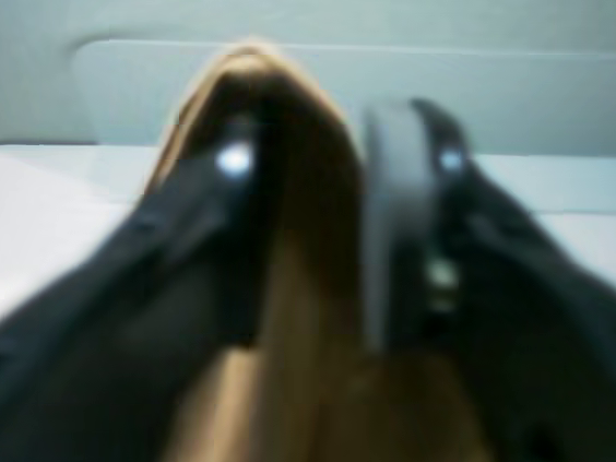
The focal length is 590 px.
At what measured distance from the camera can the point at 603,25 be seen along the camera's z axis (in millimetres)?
387

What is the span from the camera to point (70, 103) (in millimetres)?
461

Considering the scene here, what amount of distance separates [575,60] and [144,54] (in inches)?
12.18

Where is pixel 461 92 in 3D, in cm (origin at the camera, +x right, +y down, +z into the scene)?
(11.6, -10.5, 43.8)

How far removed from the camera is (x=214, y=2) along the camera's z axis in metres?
0.386

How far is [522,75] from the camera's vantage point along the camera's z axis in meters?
0.423

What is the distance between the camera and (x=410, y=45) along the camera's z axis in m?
0.407

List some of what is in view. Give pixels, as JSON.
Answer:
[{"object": "shirt", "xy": [297, 342]}]

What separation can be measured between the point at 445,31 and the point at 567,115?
0.429 ft

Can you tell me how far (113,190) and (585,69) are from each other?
37.1 centimetres

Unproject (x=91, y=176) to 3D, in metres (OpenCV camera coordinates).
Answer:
(-0.175, -0.045, 0.485)

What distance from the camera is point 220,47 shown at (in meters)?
0.413

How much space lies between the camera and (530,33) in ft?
1.299

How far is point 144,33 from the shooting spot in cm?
40.7
